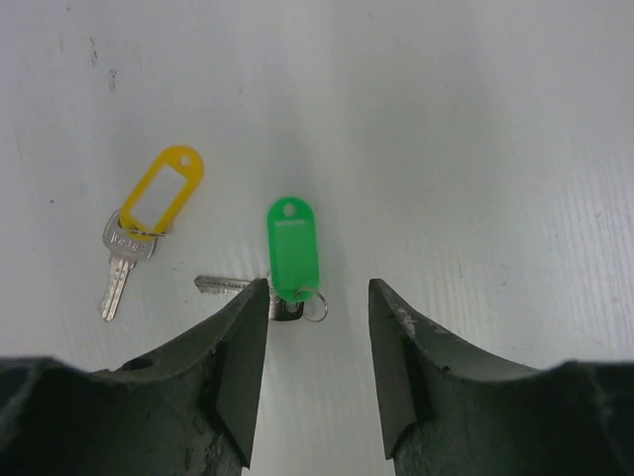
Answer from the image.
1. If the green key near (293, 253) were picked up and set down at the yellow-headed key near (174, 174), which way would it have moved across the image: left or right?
left
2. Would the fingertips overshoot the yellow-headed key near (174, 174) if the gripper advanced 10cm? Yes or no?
yes
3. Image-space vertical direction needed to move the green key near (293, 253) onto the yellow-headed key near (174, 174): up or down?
up
